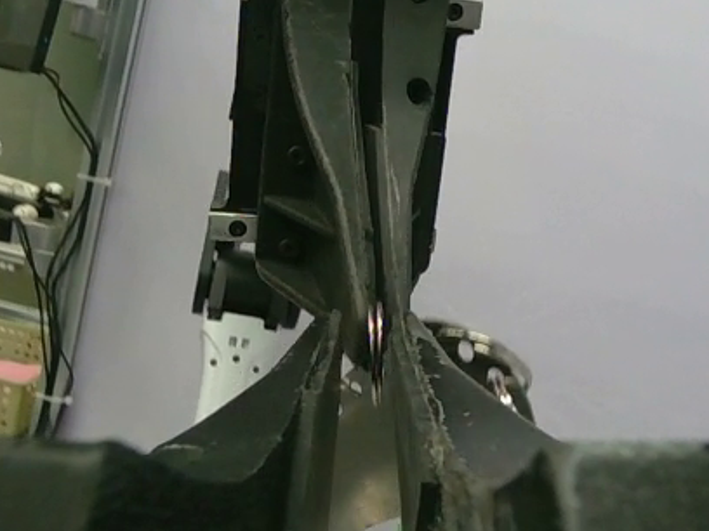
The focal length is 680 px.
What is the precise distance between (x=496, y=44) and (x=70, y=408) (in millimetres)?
653

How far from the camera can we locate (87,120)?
78.1 centimetres

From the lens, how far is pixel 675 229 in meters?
0.761

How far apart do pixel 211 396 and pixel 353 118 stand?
1.295ft

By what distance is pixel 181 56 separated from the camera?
763 millimetres

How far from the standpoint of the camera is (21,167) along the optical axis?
2323 mm

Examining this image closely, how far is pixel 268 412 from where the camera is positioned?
3.56 inches

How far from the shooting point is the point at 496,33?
29.18 inches

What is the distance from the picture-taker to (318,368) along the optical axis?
108 millimetres

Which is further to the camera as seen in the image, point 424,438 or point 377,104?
point 377,104

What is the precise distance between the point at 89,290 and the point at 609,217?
60.5 cm

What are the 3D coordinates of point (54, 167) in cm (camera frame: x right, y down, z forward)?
(-102.0, -33.5, 232.0)

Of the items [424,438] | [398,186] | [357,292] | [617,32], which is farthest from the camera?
[617,32]

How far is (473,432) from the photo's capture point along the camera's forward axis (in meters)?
0.082

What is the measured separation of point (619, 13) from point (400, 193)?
667 mm

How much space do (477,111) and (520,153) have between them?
68 mm

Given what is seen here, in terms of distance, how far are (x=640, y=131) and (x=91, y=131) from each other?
61.5 centimetres

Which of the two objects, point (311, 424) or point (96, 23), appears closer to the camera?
point (311, 424)

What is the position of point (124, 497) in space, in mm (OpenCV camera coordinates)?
(-11, 11, 34)

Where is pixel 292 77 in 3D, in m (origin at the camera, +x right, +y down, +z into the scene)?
(-0.017, -0.054, 0.192)

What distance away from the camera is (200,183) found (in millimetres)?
781

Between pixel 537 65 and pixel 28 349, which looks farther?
pixel 28 349

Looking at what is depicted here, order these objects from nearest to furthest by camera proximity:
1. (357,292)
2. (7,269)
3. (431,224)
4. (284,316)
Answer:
(357,292)
(431,224)
(284,316)
(7,269)
